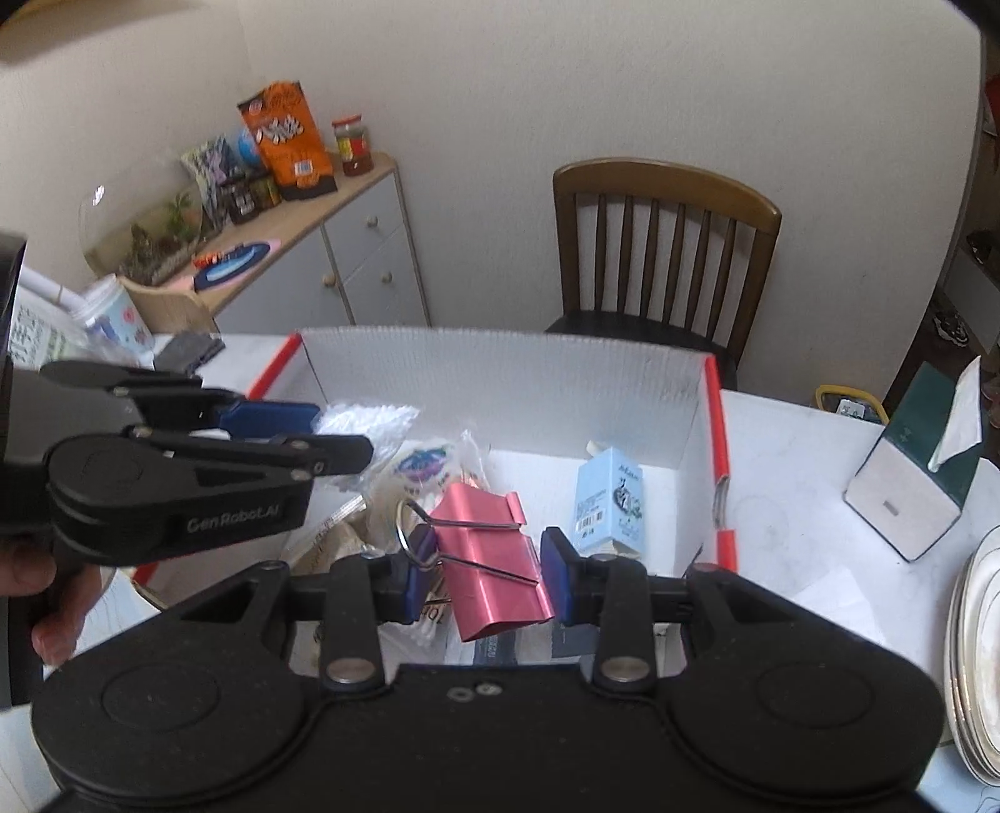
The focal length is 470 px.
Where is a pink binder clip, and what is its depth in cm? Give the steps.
Pixel: (491, 566)
Endpoints: (448, 486), (496, 634)
Span in the image = √((496 − 448)² + (634 − 486)²) = 156 px
Actual span ≈ 4.8 cm
Depth = focal length × actual span ÷ span in the image = 470 × 4.8 ÷ 156 = 14.5 cm
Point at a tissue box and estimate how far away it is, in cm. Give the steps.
Pixel: (609, 481)
Endpoints: (575, 500), (642, 502)
Span in the image = √((642 − 575)² + (502 − 500)²) = 67 px
Actual span ≈ 4.2 cm
Depth = focal length × actual span ÷ span in the image = 470 × 4.2 ÷ 67 = 29.5 cm
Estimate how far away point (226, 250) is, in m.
0.677
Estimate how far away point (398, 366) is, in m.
0.313
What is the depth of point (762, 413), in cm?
34.9
